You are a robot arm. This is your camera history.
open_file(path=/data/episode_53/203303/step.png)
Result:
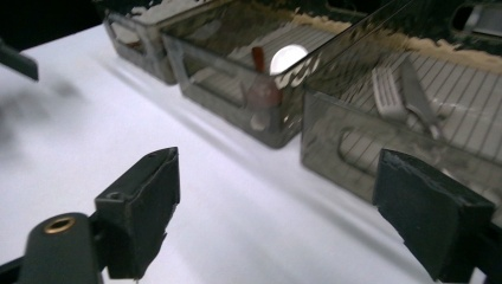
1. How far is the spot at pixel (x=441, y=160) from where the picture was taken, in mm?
Estimated at 127 mm.
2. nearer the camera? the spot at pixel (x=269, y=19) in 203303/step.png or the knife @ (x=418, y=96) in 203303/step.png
The knife @ (x=418, y=96) in 203303/step.png is closest.
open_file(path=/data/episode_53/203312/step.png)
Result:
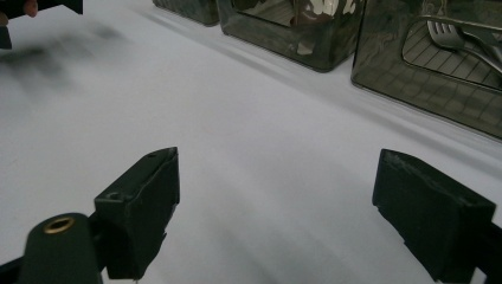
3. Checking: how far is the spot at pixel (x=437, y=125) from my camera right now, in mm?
I'd estimate 170 mm.
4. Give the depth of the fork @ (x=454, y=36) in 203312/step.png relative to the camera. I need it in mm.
It's about 227 mm away.
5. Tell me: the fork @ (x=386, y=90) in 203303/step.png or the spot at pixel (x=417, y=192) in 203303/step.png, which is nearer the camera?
I'd say the spot at pixel (x=417, y=192) in 203303/step.png.
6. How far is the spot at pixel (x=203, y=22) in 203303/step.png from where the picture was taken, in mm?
302 mm from the camera.
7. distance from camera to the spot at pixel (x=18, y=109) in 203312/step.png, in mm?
Depth: 242 mm.
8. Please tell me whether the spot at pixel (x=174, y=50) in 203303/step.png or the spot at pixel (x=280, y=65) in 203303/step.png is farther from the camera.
The spot at pixel (x=280, y=65) in 203303/step.png lies farther out.
